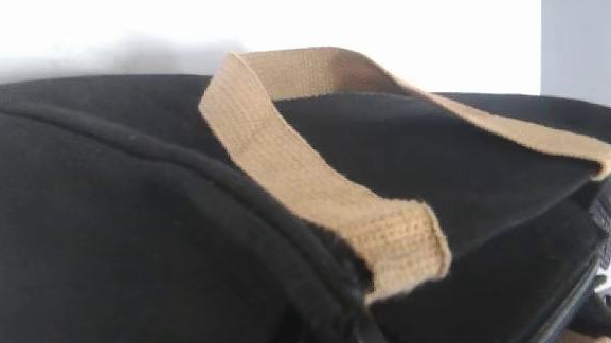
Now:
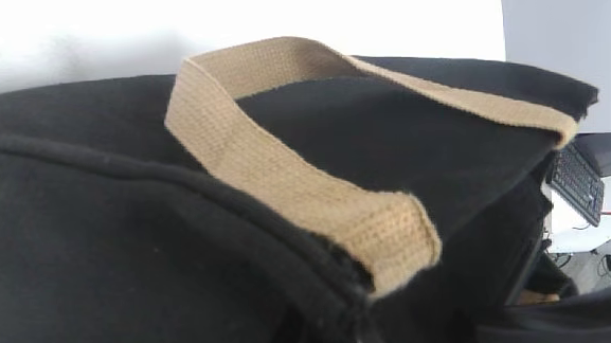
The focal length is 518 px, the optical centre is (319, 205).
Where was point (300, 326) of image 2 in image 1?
on the gripper
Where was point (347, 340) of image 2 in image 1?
on the gripper
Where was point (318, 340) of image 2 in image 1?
on the gripper
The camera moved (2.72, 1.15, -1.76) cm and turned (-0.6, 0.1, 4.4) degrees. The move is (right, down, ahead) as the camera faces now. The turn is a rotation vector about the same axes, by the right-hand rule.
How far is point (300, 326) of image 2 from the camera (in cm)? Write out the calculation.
Match in image 1: it moves with the camera, so can't triangulate
Estimated depth ≈ 9.6 cm
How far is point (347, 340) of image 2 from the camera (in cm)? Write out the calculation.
Match in image 1: it moves with the camera, so can't triangulate
Estimated depth ≈ 8.7 cm
